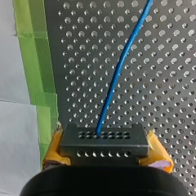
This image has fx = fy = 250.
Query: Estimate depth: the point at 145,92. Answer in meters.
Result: about 0.39 meters
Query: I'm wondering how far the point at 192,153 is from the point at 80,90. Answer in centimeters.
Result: about 22 centimeters
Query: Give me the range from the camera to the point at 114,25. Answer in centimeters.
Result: about 37 centimeters
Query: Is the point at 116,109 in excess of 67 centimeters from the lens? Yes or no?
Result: no
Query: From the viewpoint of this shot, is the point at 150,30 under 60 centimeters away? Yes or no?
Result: yes
